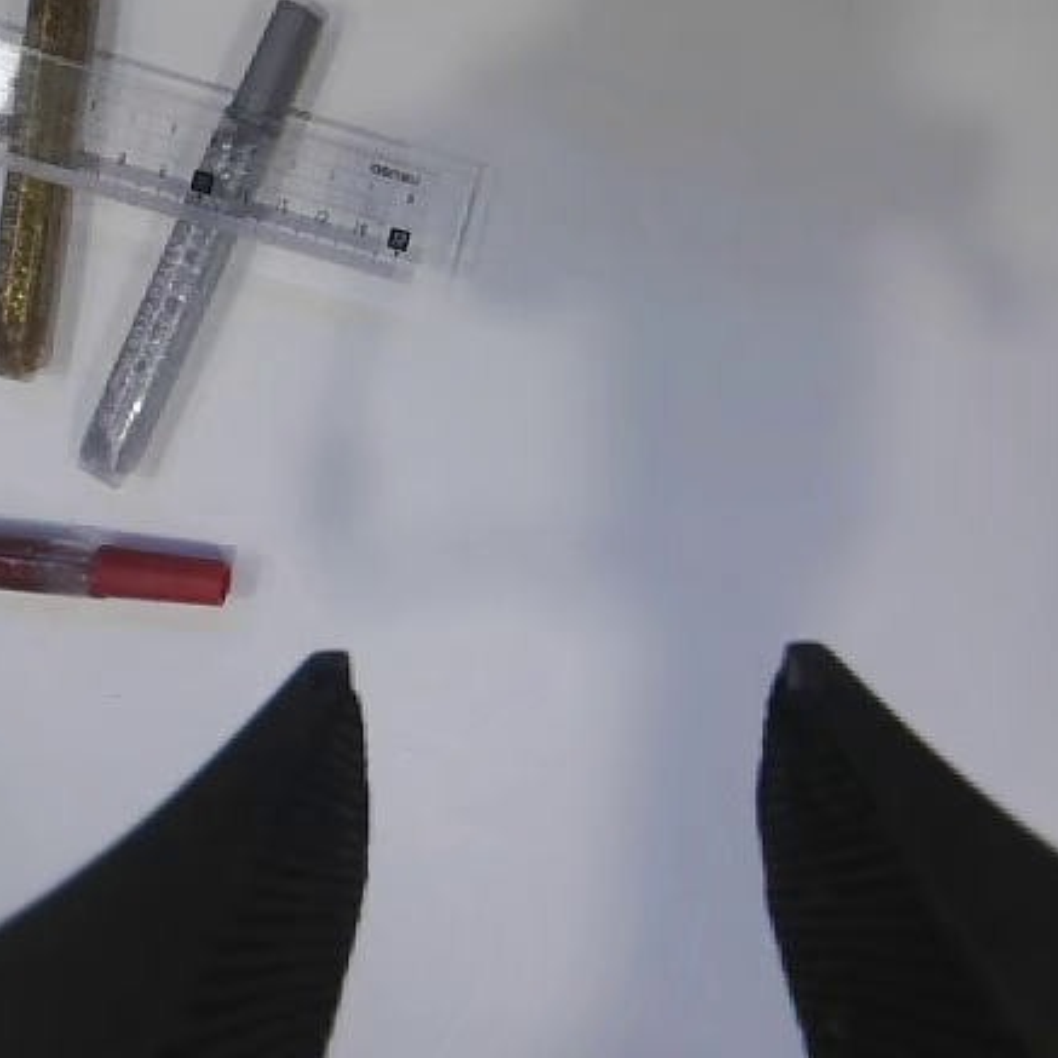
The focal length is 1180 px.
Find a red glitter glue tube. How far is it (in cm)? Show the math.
Pixel: (8, 553)
Edge pixels: (7, 589), (15, 519)
Span in the image = √((15 − 7)² + (589 − 519)²) = 70 px
Actual span ≈ 1.9 cm
Distance from the camera = focal length × actual span ÷ span in the image = 1180 × 1.9 ÷ 70 = 32.0 cm
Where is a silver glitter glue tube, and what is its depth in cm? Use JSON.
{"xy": [192, 272], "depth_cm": 30.5}
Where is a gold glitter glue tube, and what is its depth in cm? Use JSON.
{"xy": [44, 165], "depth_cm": 29.9}
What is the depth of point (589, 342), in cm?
31.7
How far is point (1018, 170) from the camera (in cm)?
31.7
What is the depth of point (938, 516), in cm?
32.3
